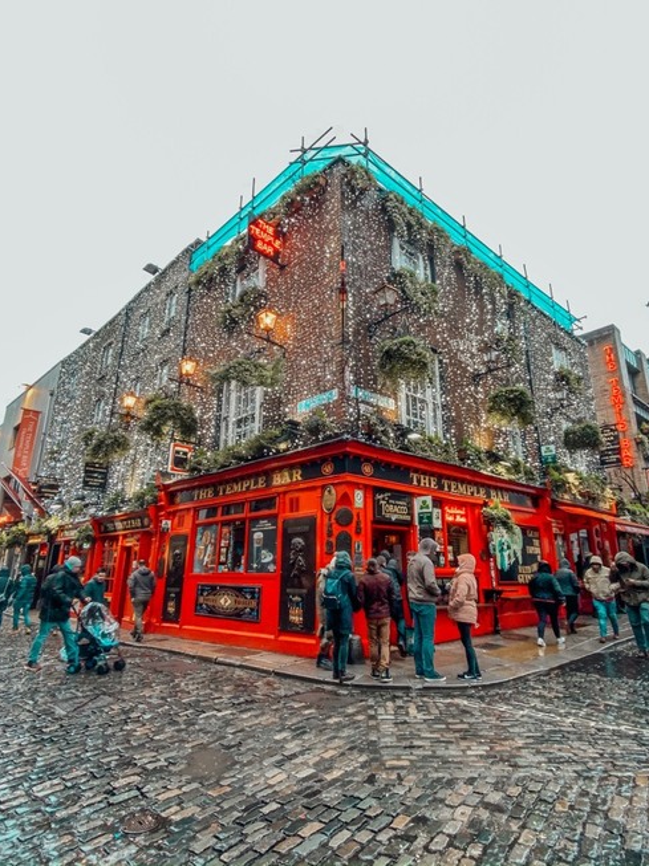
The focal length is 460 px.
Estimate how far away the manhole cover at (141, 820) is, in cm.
336.7
